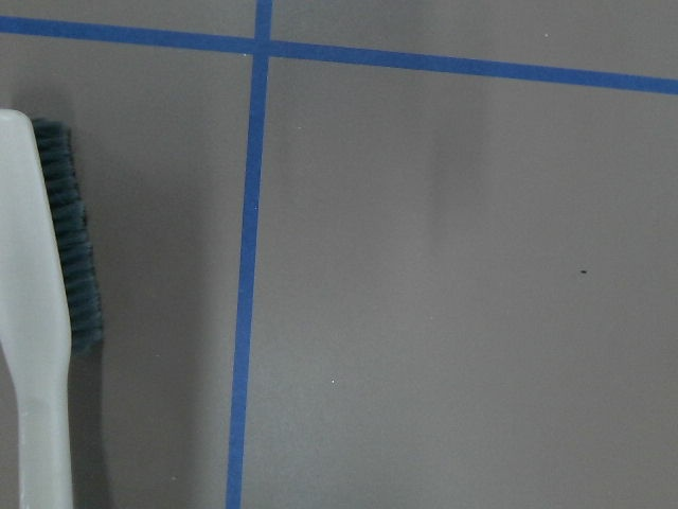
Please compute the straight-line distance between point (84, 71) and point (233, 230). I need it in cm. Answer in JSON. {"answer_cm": 13.5}
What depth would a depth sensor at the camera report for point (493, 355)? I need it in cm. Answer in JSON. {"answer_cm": 34.1}
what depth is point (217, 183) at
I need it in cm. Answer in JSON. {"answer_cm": 31.8}
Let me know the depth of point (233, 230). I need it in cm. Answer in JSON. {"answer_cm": 32.1}
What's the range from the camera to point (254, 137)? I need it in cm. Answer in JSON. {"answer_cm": 31.8}
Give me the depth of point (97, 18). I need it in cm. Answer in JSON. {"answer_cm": 30.5}
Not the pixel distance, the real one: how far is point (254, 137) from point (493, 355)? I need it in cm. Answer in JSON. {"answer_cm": 21.9}
